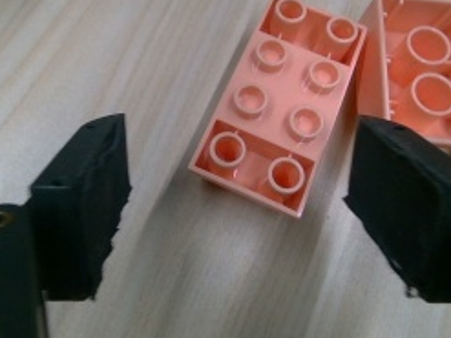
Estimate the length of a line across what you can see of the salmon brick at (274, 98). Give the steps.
Actual span ≈ 3.2 cm
Opposite edges: (231, 80), (334, 124)
Span in pixels = √((334 − 231)² + (124 − 80)²) = 112 px
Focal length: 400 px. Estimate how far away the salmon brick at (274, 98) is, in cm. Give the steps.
Depth = focal length × actual span ÷ span in pixels = 400 × 3.2 ÷ 112 = 11.4 cm
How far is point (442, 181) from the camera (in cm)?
6.6
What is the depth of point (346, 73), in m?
0.116
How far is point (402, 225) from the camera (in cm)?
7.5
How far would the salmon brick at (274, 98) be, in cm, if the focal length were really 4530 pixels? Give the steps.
Depth = focal length × actual span ÷ span in pixels = 4530 × 3.2 ÷ 112 = 129.4 cm
